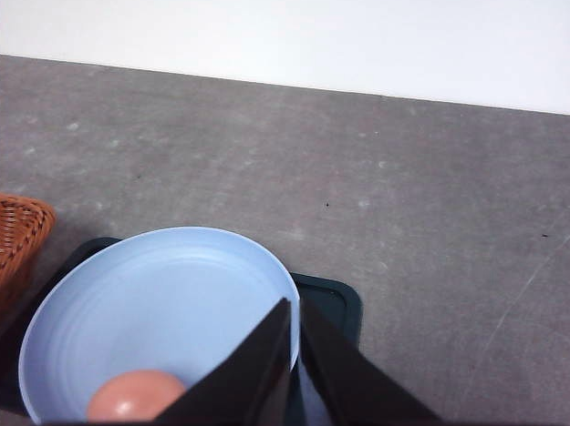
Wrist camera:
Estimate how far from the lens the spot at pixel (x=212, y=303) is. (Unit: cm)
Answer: 35.1 cm
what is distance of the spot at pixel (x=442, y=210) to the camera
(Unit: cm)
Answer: 45.8 cm
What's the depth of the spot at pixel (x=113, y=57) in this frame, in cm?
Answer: 73.6 cm
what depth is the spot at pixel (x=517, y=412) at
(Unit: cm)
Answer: 29.2 cm
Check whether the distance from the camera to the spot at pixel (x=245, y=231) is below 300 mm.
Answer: no
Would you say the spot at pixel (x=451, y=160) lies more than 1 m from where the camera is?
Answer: no
